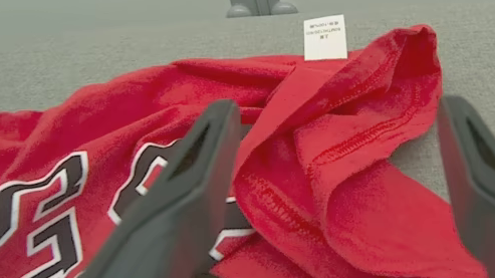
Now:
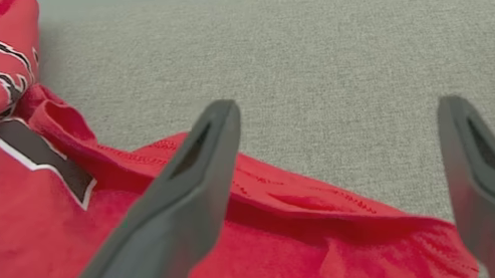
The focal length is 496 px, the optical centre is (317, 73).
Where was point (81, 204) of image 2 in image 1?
hidden
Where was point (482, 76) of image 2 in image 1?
out of view
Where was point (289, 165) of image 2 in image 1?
hidden
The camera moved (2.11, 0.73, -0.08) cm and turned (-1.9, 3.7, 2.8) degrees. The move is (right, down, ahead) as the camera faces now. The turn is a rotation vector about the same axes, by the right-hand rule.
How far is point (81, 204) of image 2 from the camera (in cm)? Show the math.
Same point in image 1: hidden, so can't triangulate
Estimated depth: about 20.8 cm
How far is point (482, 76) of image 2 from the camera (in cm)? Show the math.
Same point in image 1: out of view, so can't triangulate
Estimated depth: about 28.4 cm
